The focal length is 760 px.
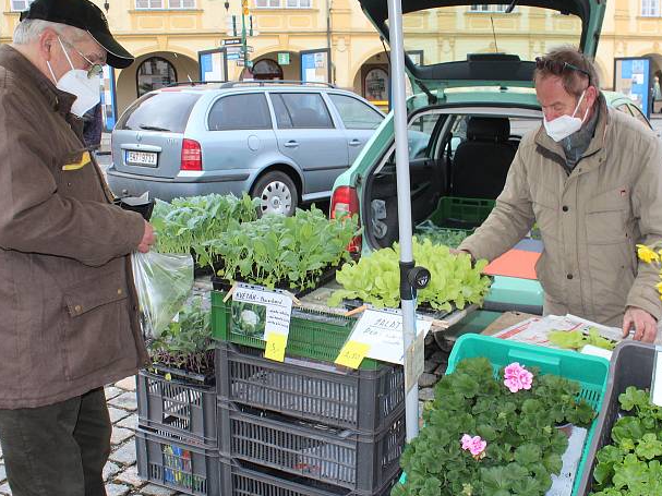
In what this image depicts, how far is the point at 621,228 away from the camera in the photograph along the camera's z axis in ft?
9.58

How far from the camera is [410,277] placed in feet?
7.20

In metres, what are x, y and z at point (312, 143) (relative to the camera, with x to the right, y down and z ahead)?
(-0.24, -1.37, 9.97)

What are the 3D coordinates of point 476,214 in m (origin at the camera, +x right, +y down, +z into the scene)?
(1.21, -0.28, 6.29)

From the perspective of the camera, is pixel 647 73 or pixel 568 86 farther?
pixel 647 73

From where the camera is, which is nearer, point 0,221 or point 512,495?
point 512,495

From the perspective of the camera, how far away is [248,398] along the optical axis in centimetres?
295

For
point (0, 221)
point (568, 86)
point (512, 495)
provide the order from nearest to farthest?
point (512, 495), point (0, 221), point (568, 86)

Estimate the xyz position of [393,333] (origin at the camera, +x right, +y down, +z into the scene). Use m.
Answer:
(0.20, 0.28, 2.46)

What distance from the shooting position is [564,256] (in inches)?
119

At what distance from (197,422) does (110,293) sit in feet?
3.16

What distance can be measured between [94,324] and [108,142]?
2201 centimetres

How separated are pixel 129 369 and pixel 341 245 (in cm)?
102

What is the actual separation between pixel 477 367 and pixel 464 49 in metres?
3.05

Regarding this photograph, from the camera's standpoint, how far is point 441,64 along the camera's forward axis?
4706 mm

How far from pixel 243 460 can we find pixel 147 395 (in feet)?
1.70

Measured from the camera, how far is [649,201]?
2807 millimetres

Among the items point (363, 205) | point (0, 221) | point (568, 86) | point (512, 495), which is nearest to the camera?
point (512, 495)

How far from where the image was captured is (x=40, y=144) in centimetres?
215

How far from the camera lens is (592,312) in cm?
303

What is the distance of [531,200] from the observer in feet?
10.3

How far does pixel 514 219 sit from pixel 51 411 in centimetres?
197

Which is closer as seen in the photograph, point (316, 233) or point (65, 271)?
point (65, 271)
